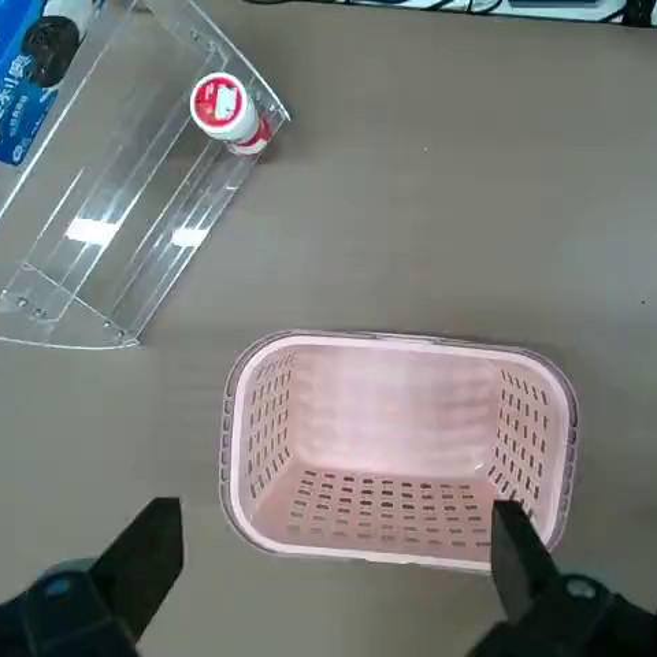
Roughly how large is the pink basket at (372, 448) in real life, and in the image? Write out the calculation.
Physical size: about 29.8 cm
Edges: (223, 434), (574, 463)
Size in pixels = sqrt((574 - 223)^2 + (463 - 434)^2) = 352 px
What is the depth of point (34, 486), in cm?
64.4
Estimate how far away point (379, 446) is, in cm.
62.4
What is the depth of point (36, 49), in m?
0.36
